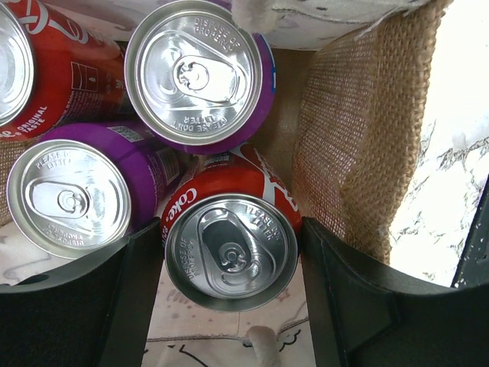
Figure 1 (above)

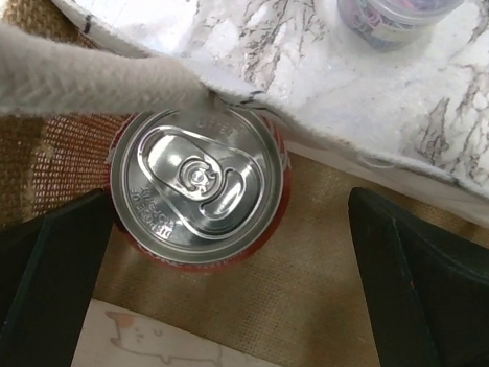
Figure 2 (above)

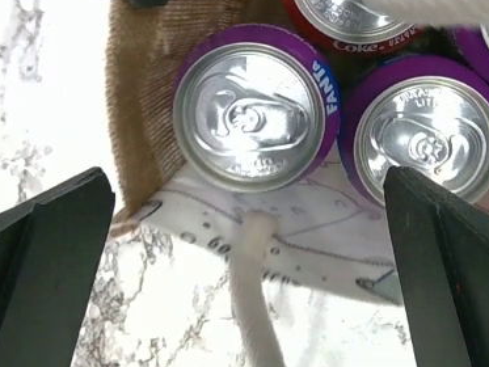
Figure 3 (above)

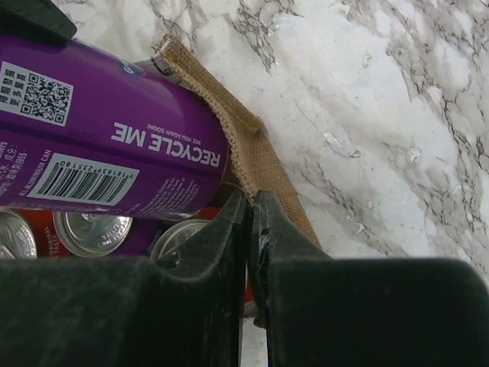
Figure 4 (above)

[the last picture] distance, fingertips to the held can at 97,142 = 2.5 in
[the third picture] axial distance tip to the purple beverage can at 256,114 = 1.4 in
